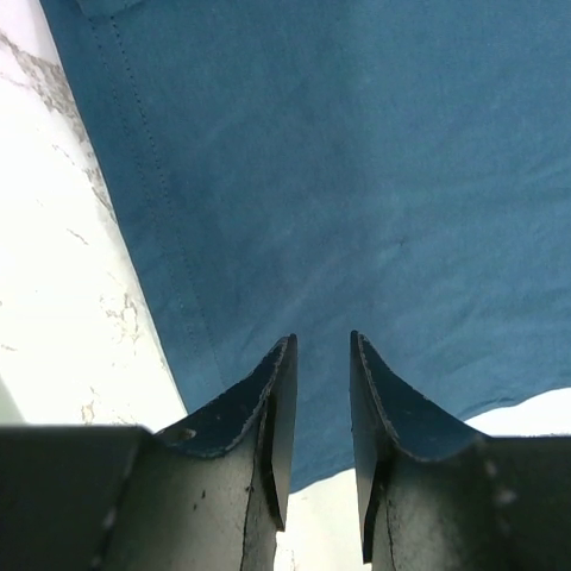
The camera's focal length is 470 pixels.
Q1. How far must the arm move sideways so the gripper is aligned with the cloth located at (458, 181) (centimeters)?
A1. 5.6 cm to the right

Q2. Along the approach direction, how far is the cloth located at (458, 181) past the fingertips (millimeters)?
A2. 74 mm

